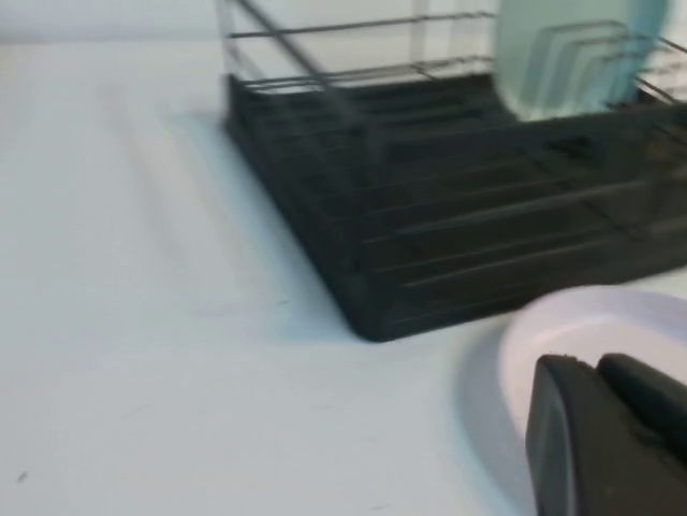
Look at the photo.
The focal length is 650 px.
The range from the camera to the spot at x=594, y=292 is 15.4 in.
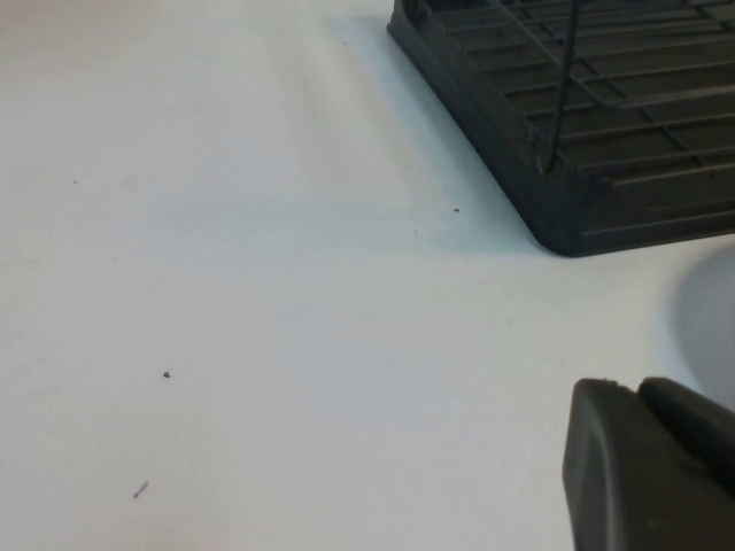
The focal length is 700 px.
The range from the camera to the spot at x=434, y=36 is 17.8 in.
